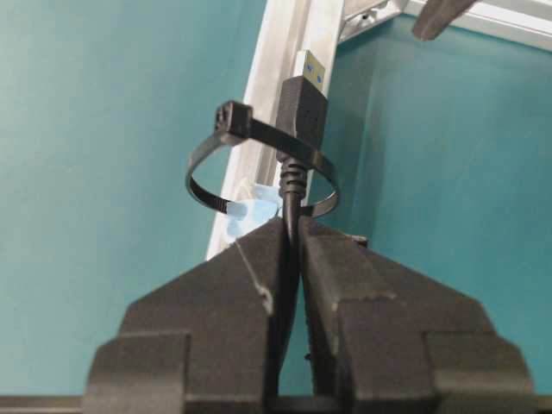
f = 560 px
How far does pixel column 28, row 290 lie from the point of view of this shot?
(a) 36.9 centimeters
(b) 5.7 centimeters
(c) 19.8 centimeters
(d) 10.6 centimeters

c

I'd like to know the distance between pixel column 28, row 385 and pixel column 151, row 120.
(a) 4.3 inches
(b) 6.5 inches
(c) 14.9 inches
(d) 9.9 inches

a

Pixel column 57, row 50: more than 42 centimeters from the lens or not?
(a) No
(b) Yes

a

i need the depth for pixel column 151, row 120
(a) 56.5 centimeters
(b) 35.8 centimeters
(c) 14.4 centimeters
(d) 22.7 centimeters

d

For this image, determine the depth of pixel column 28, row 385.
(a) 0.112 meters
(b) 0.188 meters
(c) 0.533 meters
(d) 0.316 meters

b

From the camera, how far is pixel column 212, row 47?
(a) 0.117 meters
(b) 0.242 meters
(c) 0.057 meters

b

